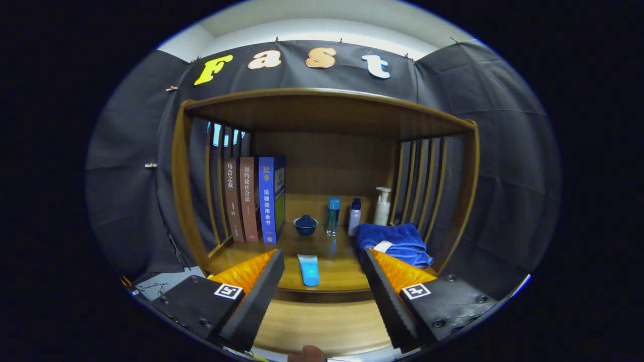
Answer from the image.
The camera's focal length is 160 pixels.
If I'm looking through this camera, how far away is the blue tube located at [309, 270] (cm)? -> about 29.2 cm
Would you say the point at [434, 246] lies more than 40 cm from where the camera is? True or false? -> true
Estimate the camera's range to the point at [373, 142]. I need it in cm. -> about 54.6 cm
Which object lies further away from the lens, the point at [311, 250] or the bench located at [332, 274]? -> the point at [311, 250]
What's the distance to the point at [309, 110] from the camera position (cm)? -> about 26.8 cm
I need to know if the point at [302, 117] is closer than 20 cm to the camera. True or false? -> false
